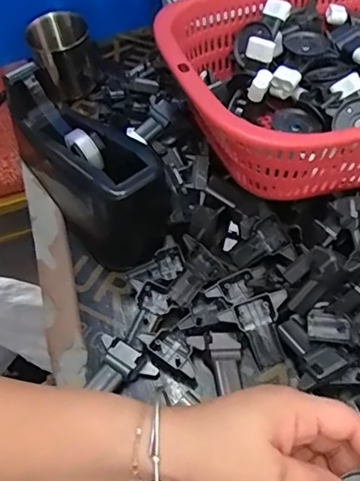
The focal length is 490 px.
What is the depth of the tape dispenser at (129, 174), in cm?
48.3
